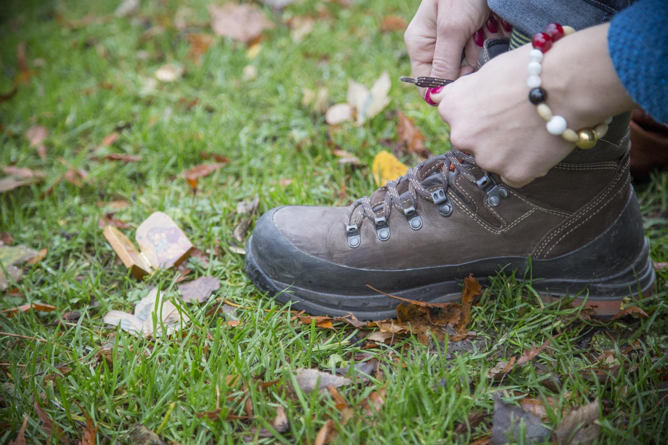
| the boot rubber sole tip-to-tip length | 281 mm |
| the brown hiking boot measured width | 103 mm |
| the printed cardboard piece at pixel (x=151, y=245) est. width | 45 mm |
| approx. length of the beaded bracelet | 67 mm |
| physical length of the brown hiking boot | 284 mm |
